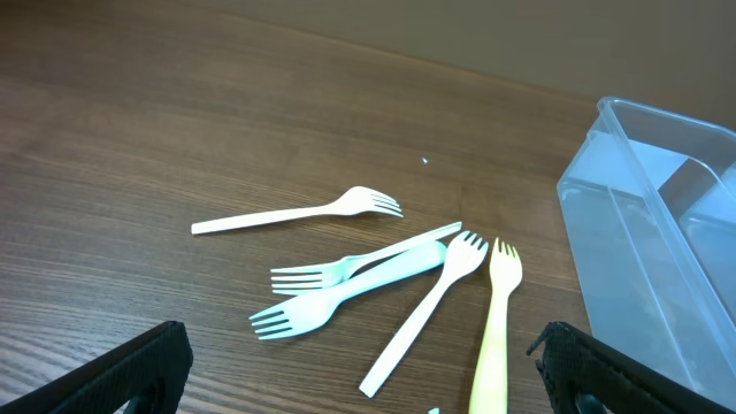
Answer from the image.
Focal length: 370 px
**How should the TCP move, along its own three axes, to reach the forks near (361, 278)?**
0.4 cm left, 8.7 cm down, 14.2 cm forward.

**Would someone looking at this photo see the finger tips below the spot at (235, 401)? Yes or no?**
No.

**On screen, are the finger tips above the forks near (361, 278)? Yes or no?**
No.

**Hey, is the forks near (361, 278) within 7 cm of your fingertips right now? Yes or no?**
No.

